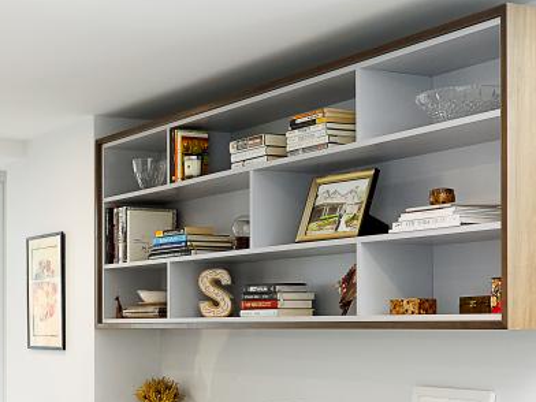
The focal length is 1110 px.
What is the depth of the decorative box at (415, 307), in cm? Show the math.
Edges: (388, 306), (437, 306)
Physical size: about 14.9 cm
Size in pixels = 437 - 388 = 49 px
Depth = focal length * physical size / size in pixels = 1110 * 14.9 / 49 = 337.5 cm
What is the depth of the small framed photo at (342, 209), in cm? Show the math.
Edges: (296, 240), (378, 171)
Physical size: about 36.5 cm
Size in pixels = sqrt((378 - 296)^2 + (240 - 171)^2) = 107 px
Depth = focal length * physical size / size in pixels = 1110 * 36.5 / 107 = 378.6 cm
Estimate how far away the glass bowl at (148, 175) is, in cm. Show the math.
Edges: (132, 173), (165, 173)
Physical size: about 14.4 cm
Size in pixels = 165 - 132 = 33 px
Depth = focal length * physical size / size in pixels = 1110 * 14.4 / 33 = 484.4 cm
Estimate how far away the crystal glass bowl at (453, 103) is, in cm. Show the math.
Edges: (419, 108), (500, 93)
Physical size: about 24.8 cm
Size in pixels = sqrt((500 - 419)^2 + (108 - 93)^2) = 82 px
Depth = focal length * physical size / size in pixels = 1110 * 24.8 / 82 = 335.7 cm
